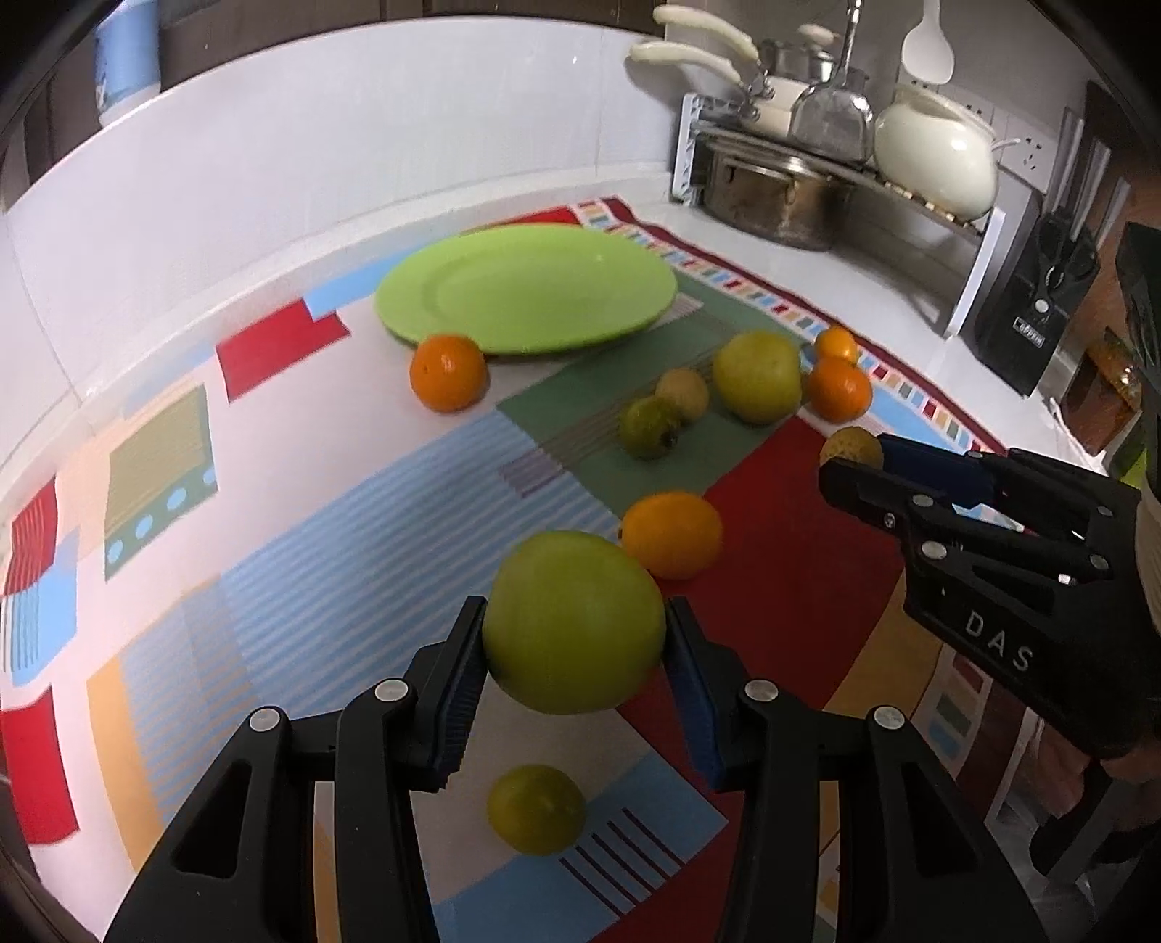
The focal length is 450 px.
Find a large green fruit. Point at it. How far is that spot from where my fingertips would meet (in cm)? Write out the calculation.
Where the fingertips would meet: pixel (574, 608), depth ≈ 13.1 cm
Large green fruit: pixel (574, 623), depth ≈ 8.6 cm
Ahead = object depth - fingertip depth = 8.6 - 13.1 = -4.5 cm
Right of the fingertips ≈ 0.0 cm
Down from the fingertips ≈ -0.9 cm
Straight-line distance = √(ahead² + right² + down²) = √((-4.5)² + 0.0² + (-0.9)²) = 4.6 cm
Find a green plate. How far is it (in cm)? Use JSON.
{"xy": [534, 286], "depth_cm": 31.1}
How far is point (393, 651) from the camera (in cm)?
15.0
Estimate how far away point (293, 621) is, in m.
0.152
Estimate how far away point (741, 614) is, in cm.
16.2
